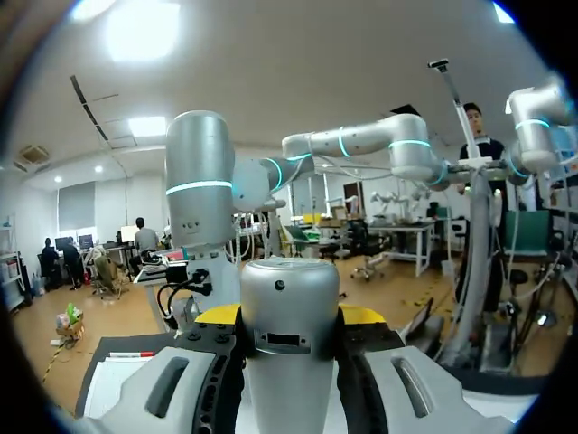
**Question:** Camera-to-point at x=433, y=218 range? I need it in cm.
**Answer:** About 338.6 centimeters.

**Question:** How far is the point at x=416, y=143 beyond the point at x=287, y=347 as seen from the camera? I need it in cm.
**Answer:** Something like 31.8 centimeters.

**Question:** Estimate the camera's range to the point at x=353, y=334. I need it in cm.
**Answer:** About 7.0 centimeters from the camera.

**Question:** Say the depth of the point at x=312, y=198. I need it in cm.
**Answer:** It's 493.9 centimeters away.

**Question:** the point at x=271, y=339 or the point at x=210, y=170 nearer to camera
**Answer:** the point at x=271, y=339

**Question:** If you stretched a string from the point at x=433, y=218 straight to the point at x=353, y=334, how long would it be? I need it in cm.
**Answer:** Around 449.2 centimeters.

